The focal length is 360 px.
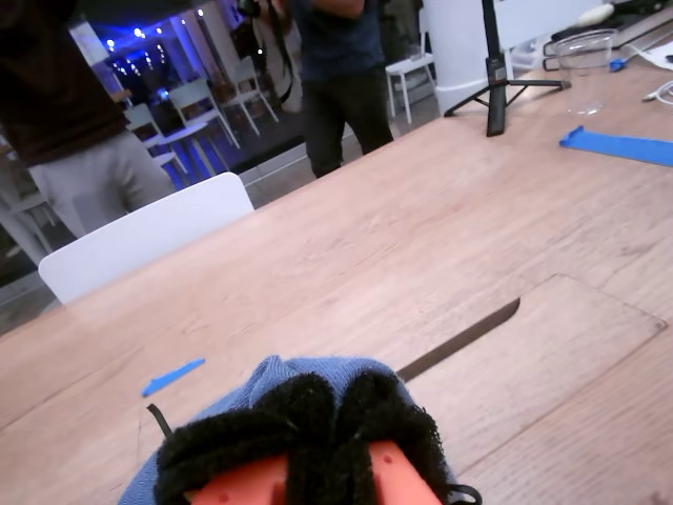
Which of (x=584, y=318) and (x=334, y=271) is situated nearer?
(x=584, y=318)

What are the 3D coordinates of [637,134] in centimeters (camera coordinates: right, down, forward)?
(45.1, -16.0, 47.8)

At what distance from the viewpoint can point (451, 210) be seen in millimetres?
494

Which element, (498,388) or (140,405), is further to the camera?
(140,405)

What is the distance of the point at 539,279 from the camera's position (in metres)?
0.333

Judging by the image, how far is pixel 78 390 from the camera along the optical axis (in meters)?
0.461

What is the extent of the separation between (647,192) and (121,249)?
869 mm

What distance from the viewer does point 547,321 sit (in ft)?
0.958

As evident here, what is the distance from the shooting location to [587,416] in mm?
224

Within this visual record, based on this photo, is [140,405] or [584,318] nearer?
[584,318]

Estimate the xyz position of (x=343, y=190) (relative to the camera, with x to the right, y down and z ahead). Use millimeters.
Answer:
(73, -122, 716)

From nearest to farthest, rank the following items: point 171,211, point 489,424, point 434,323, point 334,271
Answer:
point 489,424 → point 434,323 → point 334,271 → point 171,211

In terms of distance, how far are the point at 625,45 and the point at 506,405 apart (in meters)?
0.926

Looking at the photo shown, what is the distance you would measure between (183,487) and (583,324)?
316 mm

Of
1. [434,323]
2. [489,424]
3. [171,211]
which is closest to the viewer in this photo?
[489,424]

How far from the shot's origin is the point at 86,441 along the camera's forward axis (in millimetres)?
376

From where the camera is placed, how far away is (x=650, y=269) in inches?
11.57

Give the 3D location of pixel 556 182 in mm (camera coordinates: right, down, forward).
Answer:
(318, -88, 456)

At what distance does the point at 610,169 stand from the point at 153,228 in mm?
798

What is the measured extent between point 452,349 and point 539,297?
0.093m

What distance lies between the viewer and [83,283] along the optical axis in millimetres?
769

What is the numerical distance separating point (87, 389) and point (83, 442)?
9.4 centimetres

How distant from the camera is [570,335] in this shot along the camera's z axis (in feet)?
0.901
